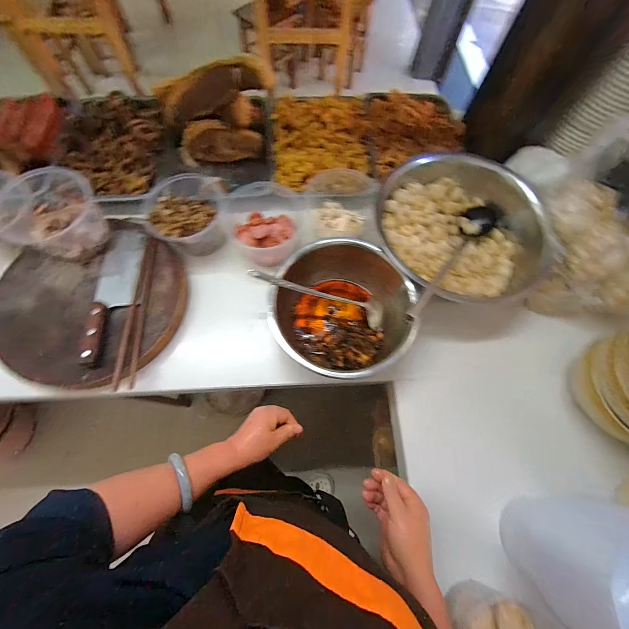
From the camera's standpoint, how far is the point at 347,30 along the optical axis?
5.765 ft

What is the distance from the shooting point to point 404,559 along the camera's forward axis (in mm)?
357

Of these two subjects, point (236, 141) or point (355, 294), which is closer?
point (355, 294)

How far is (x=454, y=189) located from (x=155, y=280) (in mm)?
707

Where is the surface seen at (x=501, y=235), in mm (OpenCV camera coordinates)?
(439, -185, 684)

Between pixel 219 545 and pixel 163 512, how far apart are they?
7.8 cm

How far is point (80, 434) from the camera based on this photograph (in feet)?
4.077

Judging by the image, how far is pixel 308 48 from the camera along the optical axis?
212.2 centimetres

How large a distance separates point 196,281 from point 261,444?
0.384 m

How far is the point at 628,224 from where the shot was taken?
653 millimetres

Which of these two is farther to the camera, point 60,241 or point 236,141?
point 236,141

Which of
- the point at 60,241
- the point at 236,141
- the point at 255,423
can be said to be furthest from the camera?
the point at 236,141

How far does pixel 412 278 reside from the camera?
546 mm

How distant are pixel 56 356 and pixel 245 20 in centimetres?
222.6

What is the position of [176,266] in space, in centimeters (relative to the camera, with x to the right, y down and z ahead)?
(-29.2, -10.2, 61.7)

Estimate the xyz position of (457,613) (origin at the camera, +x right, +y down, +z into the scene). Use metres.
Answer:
(0.212, 0.442, 0.431)

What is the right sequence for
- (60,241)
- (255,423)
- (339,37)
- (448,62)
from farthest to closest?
(448,62) > (339,37) > (60,241) > (255,423)

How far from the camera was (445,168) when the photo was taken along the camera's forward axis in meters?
0.673

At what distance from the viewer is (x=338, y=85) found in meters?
2.044

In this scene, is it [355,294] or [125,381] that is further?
[355,294]

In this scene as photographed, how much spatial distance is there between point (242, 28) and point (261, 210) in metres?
1.918

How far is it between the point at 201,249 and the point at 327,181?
0.335 m

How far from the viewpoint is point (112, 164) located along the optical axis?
2.456 ft
